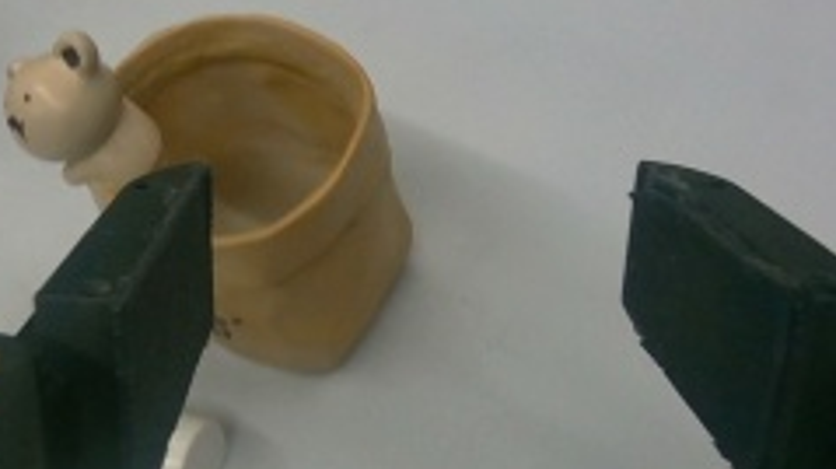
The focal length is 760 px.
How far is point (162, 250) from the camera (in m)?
0.082
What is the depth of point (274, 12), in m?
0.318
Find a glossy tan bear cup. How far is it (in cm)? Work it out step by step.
Pixel: (253, 92)
Endpoints: (219, 17), (348, 350)
Apparent span = √((348 - 219)² + (350 - 17)²) = 357 px
Physical span ≈ 9.7 cm
Distance from the camera = focal length × physical span / apparent span = 760 × 9.7 / 357 = 20.6 cm
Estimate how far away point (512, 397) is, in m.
0.206
